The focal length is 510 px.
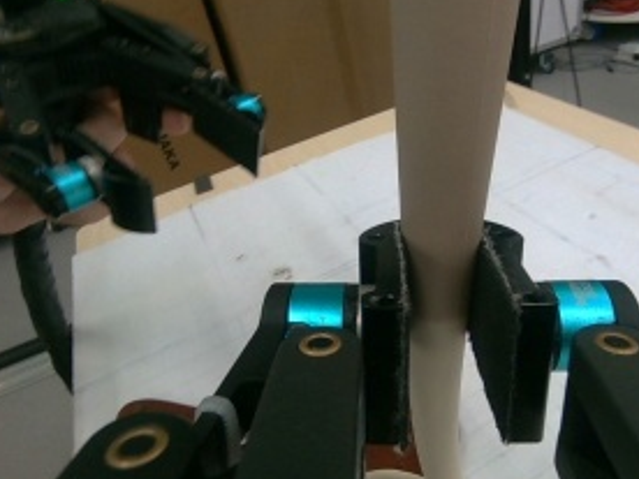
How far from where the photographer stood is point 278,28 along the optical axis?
1784 millimetres

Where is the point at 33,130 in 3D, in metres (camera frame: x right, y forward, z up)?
(-0.096, 0.185, 0.037)

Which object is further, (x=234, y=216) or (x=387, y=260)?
(x=234, y=216)

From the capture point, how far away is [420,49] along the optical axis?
6.7 centimetres

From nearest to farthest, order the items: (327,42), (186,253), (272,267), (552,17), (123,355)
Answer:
1. (123,355)
2. (272,267)
3. (186,253)
4. (327,42)
5. (552,17)

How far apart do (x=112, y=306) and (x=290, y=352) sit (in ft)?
1.40

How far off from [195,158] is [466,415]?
1831 mm

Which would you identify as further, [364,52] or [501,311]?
[364,52]

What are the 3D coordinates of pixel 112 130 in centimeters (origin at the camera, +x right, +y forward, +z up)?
(-9.3, 24.3, 4.9)

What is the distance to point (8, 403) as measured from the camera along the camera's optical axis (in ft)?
4.42

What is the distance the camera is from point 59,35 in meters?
0.22

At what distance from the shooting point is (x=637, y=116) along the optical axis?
1802 mm

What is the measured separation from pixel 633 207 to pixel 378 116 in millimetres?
374

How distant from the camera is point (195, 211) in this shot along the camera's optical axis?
555 mm

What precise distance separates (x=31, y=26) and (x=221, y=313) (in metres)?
0.24

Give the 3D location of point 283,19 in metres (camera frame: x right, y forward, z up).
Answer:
(-0.118, 1.775, 0.761)

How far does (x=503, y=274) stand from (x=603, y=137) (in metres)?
0.54

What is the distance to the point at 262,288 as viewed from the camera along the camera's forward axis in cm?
42.4

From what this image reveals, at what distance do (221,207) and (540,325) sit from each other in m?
0.50

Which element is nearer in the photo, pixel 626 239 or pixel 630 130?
pixel 626 239

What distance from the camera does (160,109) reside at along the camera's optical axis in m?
0.24

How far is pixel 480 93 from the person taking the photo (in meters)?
0.07

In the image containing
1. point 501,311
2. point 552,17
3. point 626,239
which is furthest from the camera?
point 552,17
